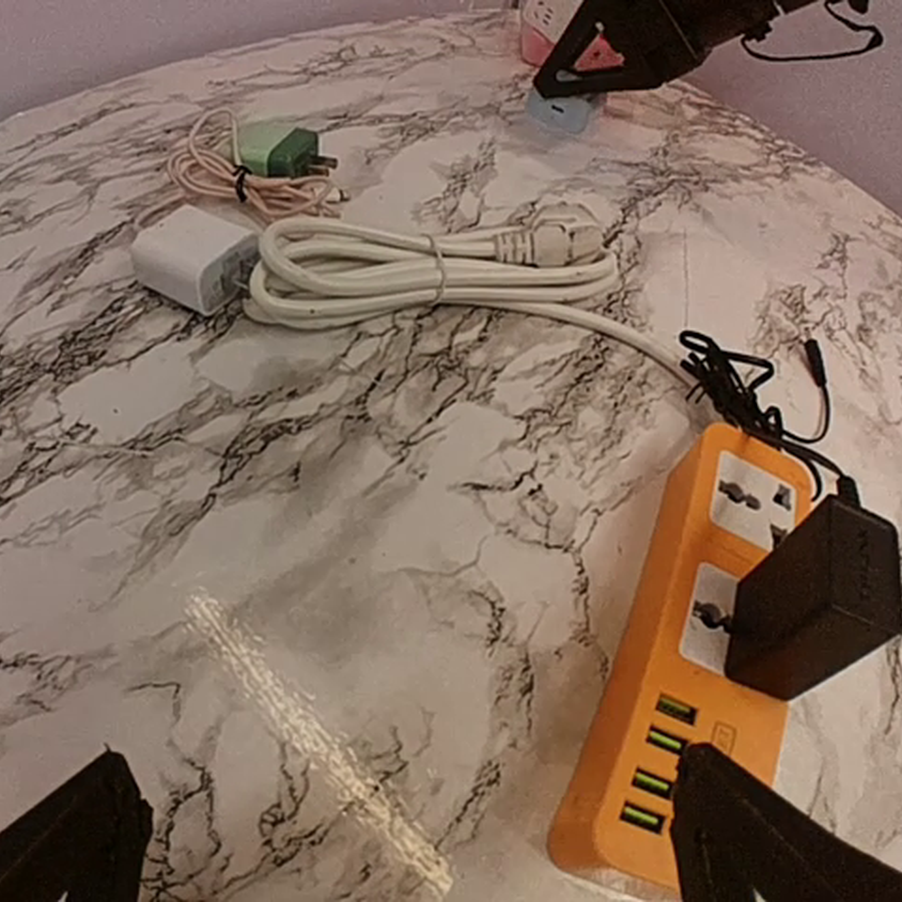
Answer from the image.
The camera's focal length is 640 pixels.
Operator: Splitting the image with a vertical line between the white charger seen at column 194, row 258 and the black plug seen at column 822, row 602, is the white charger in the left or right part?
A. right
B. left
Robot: B
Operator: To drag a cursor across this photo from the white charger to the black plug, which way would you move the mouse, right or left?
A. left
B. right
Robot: B
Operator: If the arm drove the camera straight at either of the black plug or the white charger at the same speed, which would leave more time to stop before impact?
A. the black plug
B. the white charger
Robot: B
